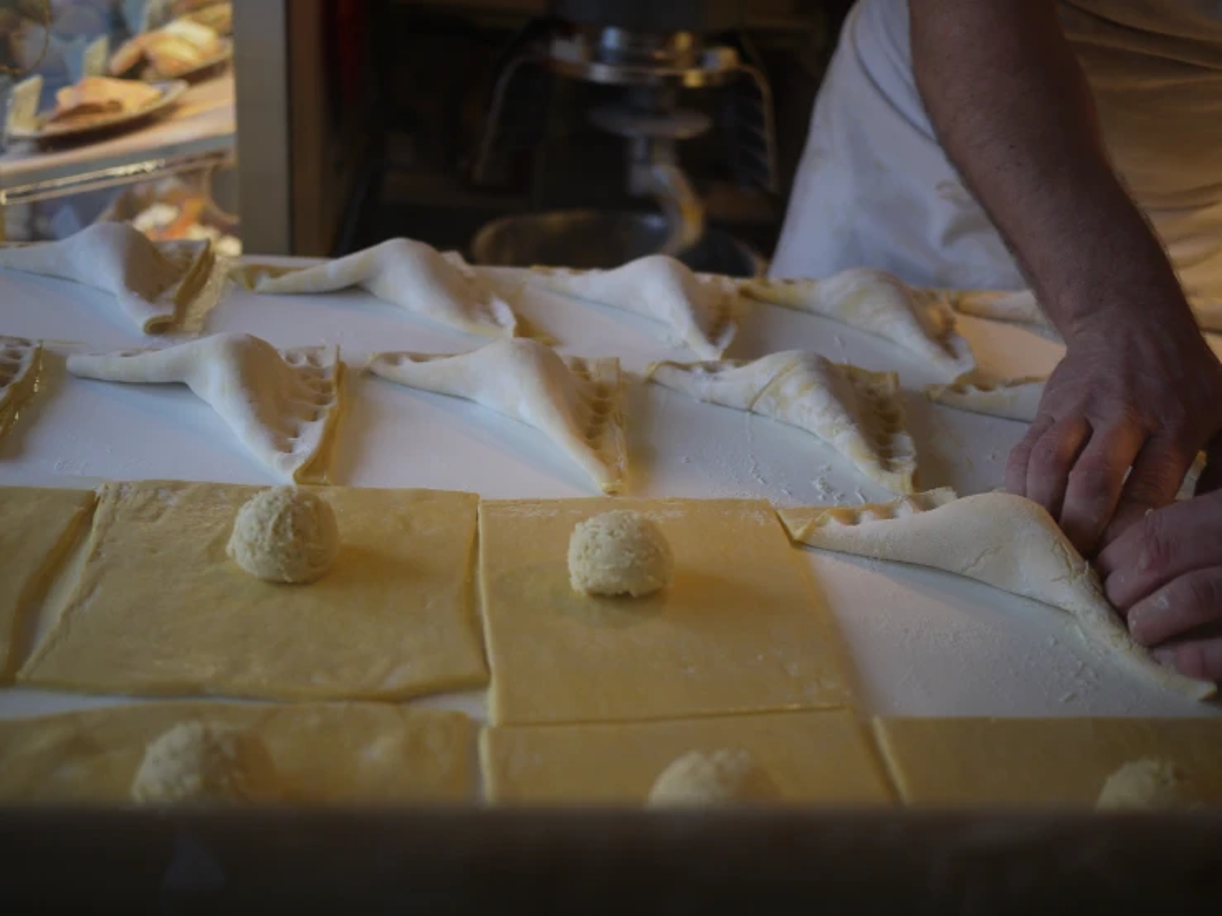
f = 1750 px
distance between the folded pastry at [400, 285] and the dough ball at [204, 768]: 44.0 cm
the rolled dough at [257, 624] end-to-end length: 18.6 cm
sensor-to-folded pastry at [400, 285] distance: 107.1 cm
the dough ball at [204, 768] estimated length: 5.4 cm
